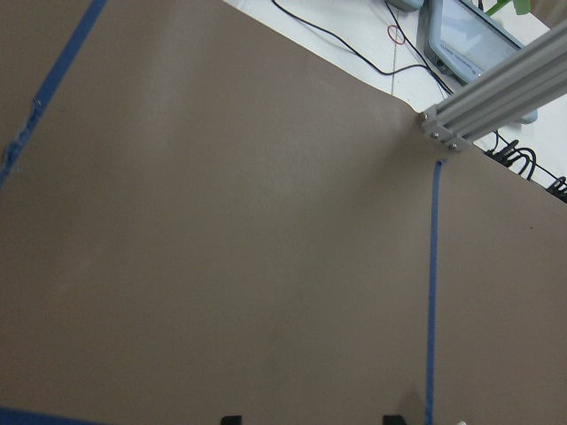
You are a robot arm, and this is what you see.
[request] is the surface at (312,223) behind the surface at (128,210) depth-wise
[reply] Yes
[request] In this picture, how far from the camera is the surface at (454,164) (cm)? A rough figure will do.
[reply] 52 cm
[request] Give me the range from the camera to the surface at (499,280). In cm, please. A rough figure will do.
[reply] 49 cm
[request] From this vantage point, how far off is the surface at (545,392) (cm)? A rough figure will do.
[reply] 47 cm
